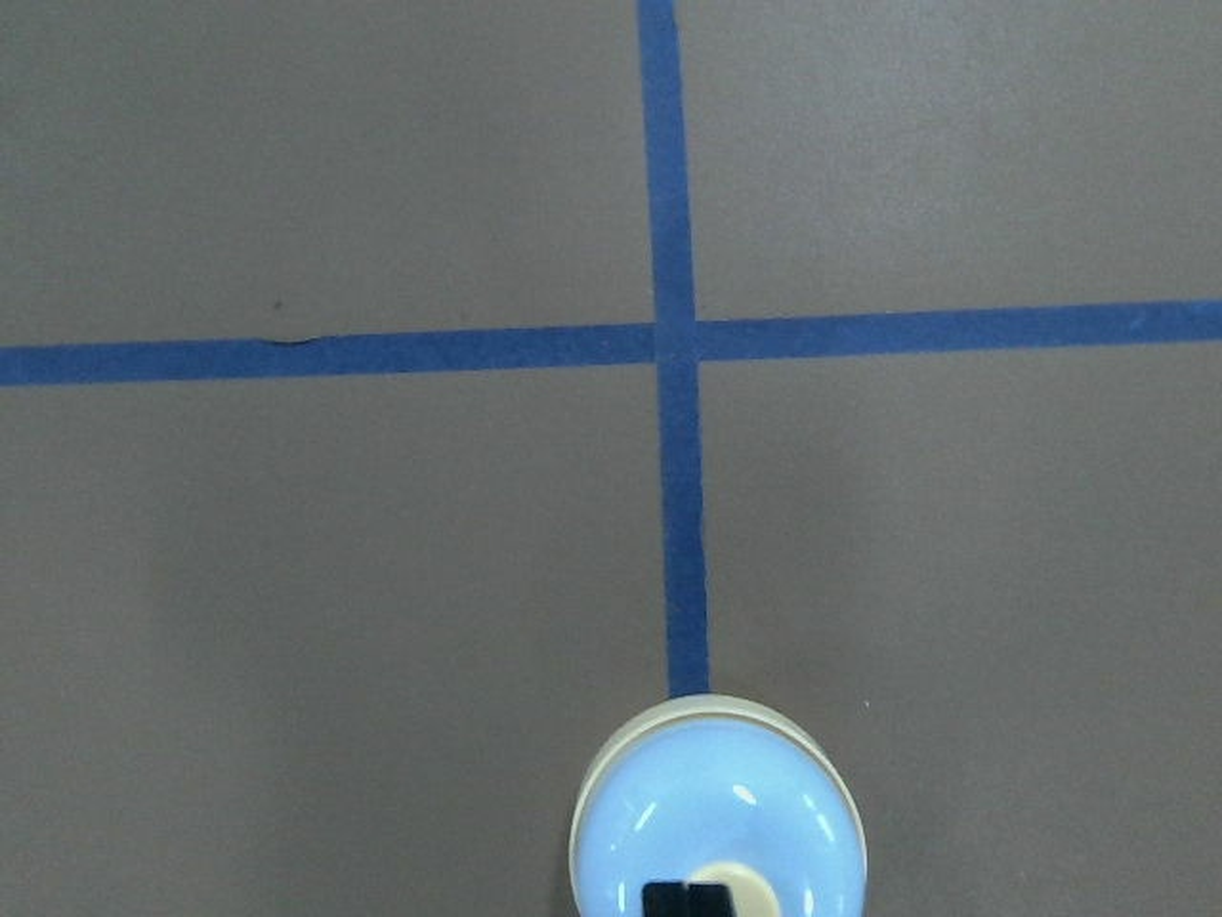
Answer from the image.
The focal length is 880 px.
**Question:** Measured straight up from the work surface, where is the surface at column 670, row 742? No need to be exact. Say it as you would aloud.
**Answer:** one inch

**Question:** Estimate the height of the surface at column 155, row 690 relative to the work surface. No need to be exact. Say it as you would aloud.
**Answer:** zero inches

